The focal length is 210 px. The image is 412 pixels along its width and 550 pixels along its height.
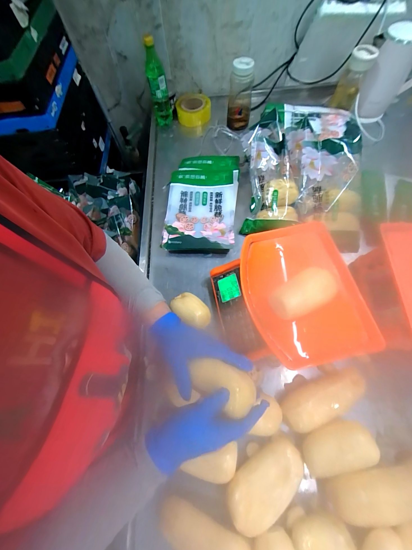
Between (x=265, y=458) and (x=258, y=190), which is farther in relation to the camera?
(x=258, y=190)

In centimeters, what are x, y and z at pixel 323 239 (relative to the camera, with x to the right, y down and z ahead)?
(24.8, -7.6, 45.4)

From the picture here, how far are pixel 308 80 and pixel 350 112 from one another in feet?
0.855

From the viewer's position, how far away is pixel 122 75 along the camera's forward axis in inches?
31.46

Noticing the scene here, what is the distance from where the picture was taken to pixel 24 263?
8.16 inches

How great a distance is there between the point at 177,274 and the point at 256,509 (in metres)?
0.490

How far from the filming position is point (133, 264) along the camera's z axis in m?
0.402

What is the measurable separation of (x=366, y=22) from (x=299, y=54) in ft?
0.634

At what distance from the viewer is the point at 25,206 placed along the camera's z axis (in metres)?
0.224

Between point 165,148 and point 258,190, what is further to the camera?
point 165,148

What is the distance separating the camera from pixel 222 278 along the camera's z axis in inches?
21.12

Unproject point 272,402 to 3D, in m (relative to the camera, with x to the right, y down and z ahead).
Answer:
(0.133, 0.256, 0.432)

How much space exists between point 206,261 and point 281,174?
0.305 metres

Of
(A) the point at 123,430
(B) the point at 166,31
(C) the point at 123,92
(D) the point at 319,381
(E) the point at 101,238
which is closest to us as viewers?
(A) the point at 123,430

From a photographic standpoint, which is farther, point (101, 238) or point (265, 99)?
point (265, 99)

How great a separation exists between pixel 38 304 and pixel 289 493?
0.494m

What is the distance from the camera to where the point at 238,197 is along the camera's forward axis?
0.706m

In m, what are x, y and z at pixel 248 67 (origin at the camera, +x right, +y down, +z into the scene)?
(0.130, -0.636, 0.660)

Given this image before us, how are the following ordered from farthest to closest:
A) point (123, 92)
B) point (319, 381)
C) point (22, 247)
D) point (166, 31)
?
point (123, 92)
point (166, 31)
point (319, 381)
point (22, 247)

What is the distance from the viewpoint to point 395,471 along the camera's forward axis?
0.386m

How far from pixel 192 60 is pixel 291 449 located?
3.899 feet

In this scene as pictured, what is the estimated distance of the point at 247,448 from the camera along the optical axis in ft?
1.440

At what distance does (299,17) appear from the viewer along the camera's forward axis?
735mm
